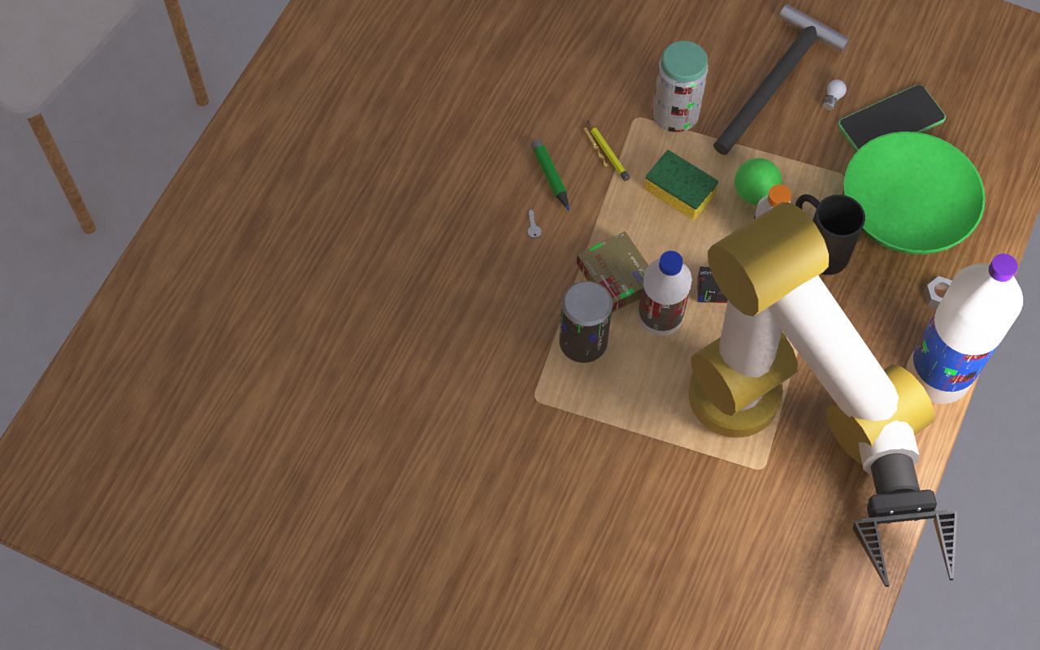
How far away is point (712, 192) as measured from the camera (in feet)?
7.17

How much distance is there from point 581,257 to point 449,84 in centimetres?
36.4

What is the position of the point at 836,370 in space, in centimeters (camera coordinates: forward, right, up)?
(185.8, 38.1, -5.5)

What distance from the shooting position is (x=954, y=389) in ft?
6.65

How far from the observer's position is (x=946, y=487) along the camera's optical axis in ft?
9.74

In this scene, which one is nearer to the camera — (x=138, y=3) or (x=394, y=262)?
(x=394, y=262)

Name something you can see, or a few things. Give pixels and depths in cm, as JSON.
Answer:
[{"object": "pencil", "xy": [608, 152], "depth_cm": 222.9}, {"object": "marker", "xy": [550, 171], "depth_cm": 220.6}]

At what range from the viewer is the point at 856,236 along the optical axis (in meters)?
2.07

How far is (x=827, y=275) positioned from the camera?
2.15 m

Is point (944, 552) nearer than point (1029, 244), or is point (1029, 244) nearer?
point (944, 552)

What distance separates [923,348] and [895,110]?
1.432ft

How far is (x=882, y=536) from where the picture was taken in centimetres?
198.7

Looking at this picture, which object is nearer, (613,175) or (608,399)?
(608,399)

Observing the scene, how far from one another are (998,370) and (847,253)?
1.11 m

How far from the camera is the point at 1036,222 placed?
10.601 ft

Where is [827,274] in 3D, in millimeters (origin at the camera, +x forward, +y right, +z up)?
(2151, 429, 71)

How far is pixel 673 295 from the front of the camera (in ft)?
6.59

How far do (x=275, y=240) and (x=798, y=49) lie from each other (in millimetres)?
821
